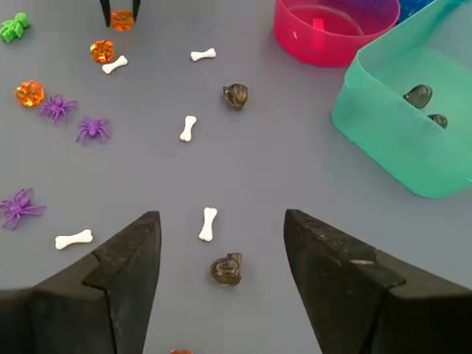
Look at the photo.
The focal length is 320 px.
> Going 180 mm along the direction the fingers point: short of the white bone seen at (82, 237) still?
Nope.
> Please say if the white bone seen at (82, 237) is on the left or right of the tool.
Left.
